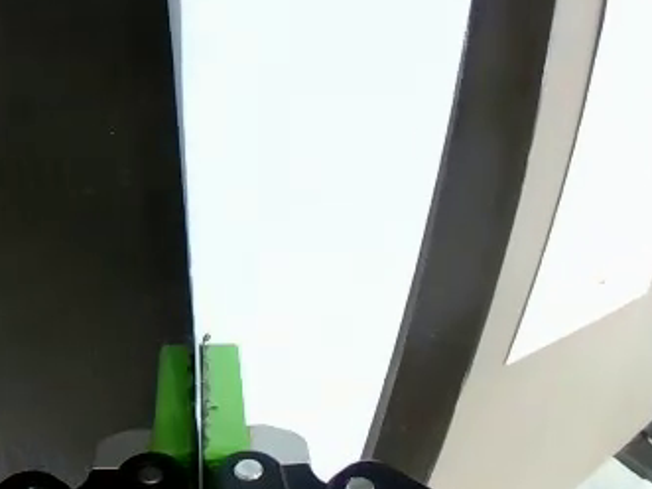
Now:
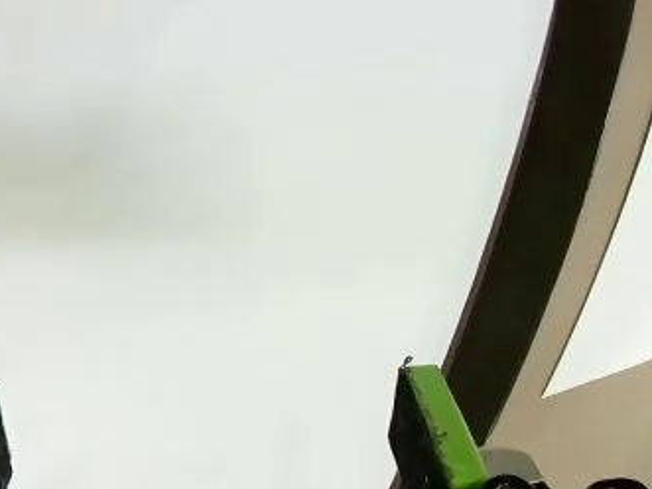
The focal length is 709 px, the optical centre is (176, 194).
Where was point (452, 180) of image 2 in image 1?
[379, 162]
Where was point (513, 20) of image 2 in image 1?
out of view
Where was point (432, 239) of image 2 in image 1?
[364, 226]
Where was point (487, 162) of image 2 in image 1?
[416, 139]
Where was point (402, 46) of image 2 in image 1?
[307, 28]
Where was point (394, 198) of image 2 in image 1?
[317, 190]
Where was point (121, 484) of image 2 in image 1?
out of view
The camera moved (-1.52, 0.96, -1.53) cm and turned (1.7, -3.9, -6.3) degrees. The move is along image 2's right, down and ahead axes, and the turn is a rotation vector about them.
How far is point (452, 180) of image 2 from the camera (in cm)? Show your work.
In image 1: (379, 162)
Lens distortion: too large to triangulate
Estimated depth ≈ 24.4 cm
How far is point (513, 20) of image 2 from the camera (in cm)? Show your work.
In image 1: out of view, so can't triangulate
Estimated depth ≈ 22.7 cm
